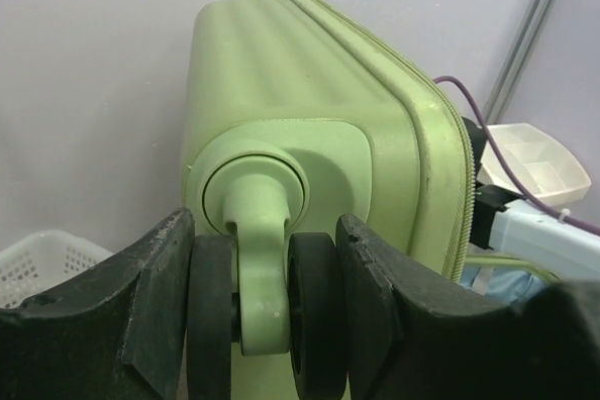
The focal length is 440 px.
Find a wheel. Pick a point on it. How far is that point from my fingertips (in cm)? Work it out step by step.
Where the fingertips would meet: at (264, 220), depth ~ 14.9 cm
Wheel: at (207, 310), depth ~ 11.1 cm
Ahead = object depth - fingertip depth = 11.1 - 14.9 = -3.8 cm
Right of the fingertips ~ -1.4 cm
Down from the fingertips ~ 1.9 cm
Distance = sqrt(ahead**2 + right**2 + down**2) = sqrt((-3.8)**2 + (-1.4)**2 + 1.9**2) = 4.5 cm
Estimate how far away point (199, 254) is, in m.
0.124
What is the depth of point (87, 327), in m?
0.057
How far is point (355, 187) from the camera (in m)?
0.165
